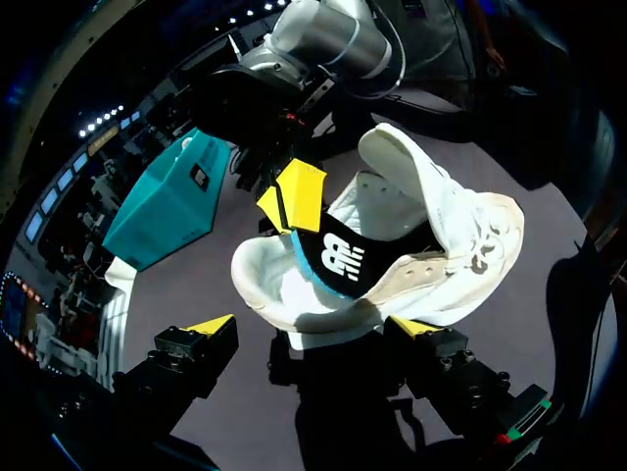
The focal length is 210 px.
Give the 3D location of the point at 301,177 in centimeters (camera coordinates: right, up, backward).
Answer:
(-0.6, 3.6, -11.7)

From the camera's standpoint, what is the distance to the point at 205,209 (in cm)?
37.2

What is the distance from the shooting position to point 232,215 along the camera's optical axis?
0.375 meters

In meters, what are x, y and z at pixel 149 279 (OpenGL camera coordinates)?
(-0.390, -0.094, -0.381)

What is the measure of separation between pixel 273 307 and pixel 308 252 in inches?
2.01

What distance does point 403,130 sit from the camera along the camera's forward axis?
351 millimetres

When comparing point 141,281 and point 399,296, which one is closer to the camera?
point 399,296

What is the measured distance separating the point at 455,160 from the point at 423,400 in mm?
337

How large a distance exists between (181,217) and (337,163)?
0.301m

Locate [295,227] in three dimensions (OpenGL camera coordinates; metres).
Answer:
(-0.009, 0.007, -0.112)

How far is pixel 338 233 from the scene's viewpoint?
0.135m

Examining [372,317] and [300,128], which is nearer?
[372,317]

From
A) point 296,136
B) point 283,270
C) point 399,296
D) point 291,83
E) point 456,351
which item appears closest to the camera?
point 456,351

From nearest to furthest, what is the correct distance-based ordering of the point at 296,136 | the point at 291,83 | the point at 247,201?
1. the point at 296,136
2. the point at 291,83
3. the point at 247,201

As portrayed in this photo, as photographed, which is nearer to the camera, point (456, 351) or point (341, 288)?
point (456, 351)

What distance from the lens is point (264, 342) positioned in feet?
0.707

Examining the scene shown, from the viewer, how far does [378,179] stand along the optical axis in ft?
0.429

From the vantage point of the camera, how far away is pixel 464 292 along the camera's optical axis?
127 millimetres

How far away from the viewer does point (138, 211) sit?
0.283 m

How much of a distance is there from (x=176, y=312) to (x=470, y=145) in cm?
60.6

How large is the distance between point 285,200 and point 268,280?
0.208 ft

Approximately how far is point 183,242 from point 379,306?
1.323ft

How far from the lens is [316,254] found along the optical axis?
11.5 cm
